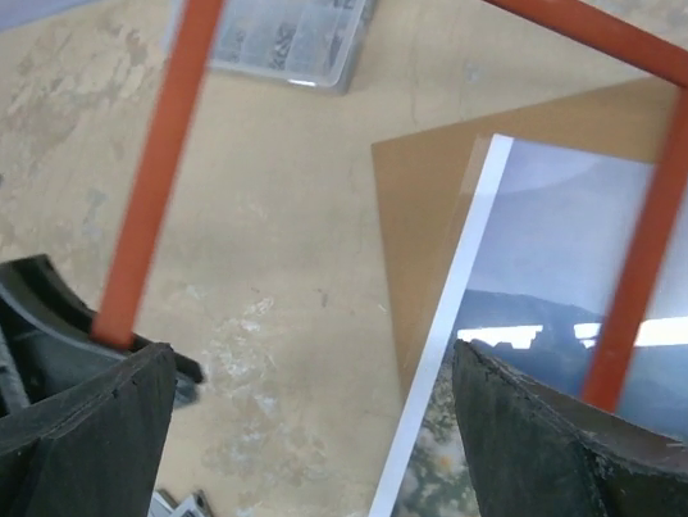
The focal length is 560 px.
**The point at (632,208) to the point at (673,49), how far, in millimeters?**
Close to 111 mm.

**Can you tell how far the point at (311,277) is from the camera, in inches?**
Approximately 20.0 in.

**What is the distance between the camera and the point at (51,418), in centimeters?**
Maybe 8.7 cm.

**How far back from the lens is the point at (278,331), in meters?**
It's roughly 0.511 m from the lens.

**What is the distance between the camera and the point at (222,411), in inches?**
It's 20.5 in away.

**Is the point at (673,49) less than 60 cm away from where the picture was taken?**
Yes.

